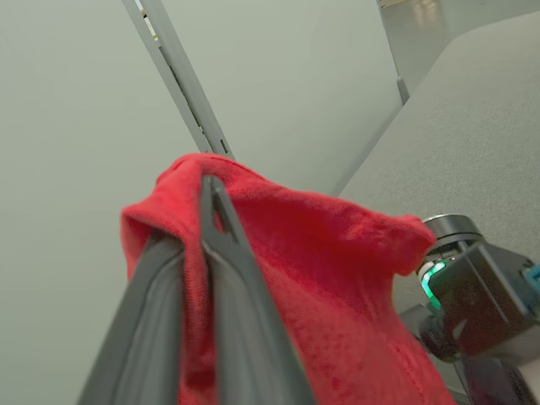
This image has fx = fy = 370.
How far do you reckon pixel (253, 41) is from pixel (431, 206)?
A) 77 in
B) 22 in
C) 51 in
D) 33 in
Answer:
B
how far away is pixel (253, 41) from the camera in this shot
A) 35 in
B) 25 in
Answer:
A
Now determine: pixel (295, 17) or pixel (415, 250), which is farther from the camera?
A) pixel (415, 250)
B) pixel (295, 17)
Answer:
B
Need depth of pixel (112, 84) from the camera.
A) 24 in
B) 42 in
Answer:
A
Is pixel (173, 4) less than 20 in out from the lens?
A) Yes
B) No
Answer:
B
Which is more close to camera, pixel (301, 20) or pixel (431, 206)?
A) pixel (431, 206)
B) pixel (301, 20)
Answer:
A
